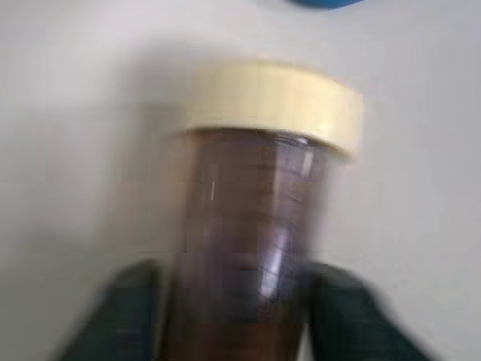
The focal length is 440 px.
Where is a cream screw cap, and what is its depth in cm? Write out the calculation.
Position in the image: (238, 94)
Edges: (271, 129), (282, 64)
Size in the image = √((282 - 271)² + (129 - 64)²) = 66 px
True size ≈ 1.1 cm
Distance from the camera = focal length · true size / size in the image = 440 · 1.1 / 66 = 7.3 cm
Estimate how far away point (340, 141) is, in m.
0.082
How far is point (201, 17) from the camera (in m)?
0.107
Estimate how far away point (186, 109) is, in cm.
8.5
